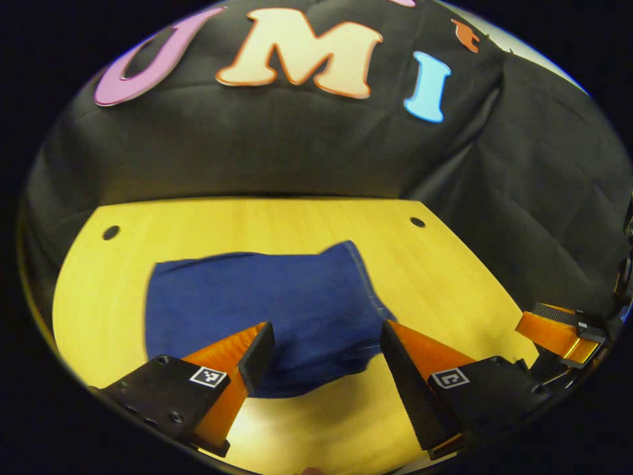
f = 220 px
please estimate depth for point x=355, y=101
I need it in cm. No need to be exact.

34cm

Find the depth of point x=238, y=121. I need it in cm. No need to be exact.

32cm

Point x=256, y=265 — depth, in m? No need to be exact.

0.31m

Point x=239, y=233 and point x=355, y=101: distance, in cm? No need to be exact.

37cm

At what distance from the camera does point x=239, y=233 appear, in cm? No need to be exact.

37cm

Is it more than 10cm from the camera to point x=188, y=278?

Yes

